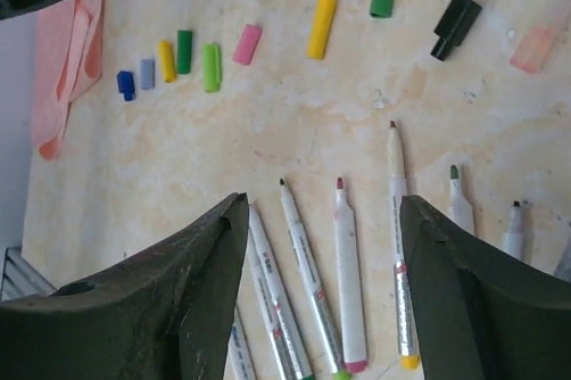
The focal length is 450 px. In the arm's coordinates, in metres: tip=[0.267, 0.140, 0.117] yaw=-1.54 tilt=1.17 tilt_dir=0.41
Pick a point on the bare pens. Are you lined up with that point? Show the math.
Bare pens: at (347, 285)
Where the gripper would land, going straight down: (458, 205)
Gap right in the picture ≈ -0.071 m
Gap up in the picture ≈ -0.046 m
Picture right, in the arm's axes = (cos(yaw), sin(yaw)) = (cos(-1.54), sin(-1.54)) = (0.031, -1.000)
Picture up, in the arm's axes = (-sin(yaw), cos(yaw)) = (1.000, 0.031)
Move = gap right · picture right + gap up · picture up = -0.071 · (0.031, -1.000) + (-0.046) · (1.000, 0.031) = (-0.048, 0.070) m
Goal = tip + move = (0.267, 0.140) + (-0.048, 0.070) = (0.219, 0.210) m
Distance to move = √((-0.048)² + 0.070²) = 0.085 m
Lined up (within 0.02 m)? 0.085 ≥ 0.02, so no
